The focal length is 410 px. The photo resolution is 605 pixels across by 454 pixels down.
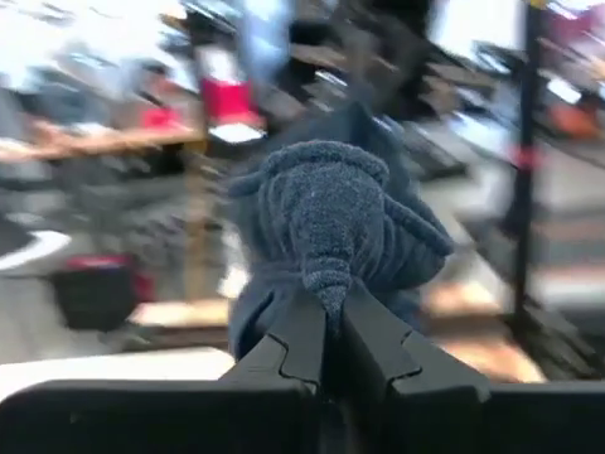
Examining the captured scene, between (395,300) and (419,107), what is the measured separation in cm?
26.2

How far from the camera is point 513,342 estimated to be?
679 mm

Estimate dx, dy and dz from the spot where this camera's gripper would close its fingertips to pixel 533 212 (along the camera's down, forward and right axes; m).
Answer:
(-0.042, 0.512, 0.341)

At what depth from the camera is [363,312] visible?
3.38 inches

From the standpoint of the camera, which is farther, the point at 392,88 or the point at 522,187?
the point at 522,187

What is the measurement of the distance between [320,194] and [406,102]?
0.874 feet

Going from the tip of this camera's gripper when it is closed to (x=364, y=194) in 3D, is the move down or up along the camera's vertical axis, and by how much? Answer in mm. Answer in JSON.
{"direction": "up", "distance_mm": 29}

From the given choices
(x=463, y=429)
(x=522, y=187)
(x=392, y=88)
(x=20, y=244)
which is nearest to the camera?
(x=463, y=429)

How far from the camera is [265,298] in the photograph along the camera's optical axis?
111 millimetres

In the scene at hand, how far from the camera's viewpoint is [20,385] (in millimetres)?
432

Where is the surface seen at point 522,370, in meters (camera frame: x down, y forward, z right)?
(0.217, 0.621, 0.333)

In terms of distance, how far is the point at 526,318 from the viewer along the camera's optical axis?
26.63 inches

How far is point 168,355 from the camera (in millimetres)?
430

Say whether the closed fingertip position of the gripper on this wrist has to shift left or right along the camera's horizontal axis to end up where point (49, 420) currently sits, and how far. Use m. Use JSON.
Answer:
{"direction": "left", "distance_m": 0.029}

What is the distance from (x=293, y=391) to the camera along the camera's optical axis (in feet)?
0.112

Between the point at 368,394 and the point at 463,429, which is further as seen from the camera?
the point at 368,394

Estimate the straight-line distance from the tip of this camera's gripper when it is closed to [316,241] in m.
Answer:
0.018

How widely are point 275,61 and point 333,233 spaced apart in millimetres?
305

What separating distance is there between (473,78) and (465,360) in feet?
1.566

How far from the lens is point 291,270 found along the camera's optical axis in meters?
0.109

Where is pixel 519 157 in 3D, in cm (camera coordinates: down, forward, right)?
(-10.3, 60.6, 31.9)

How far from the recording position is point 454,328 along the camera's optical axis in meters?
0.709

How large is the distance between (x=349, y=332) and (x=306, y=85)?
320 millimetres

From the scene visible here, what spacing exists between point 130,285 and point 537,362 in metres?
2.020

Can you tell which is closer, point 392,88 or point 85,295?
point 392,88

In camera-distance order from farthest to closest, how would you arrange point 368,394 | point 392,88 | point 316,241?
1. point 392,88
2. point 316,241
3. point 368,394

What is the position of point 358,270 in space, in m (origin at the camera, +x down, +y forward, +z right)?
(0.012, 0.109, 0.015)
